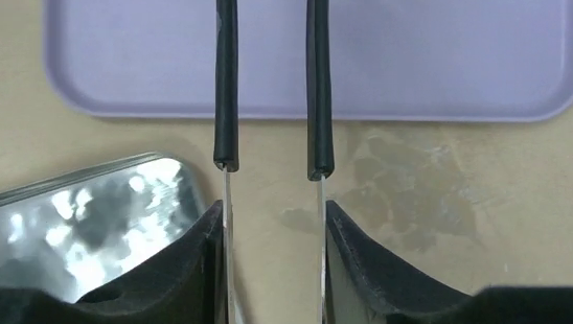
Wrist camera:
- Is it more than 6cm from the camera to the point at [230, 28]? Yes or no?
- Yes.
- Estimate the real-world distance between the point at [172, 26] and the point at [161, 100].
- 4.3cm.
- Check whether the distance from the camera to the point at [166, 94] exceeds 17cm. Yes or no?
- Yes.
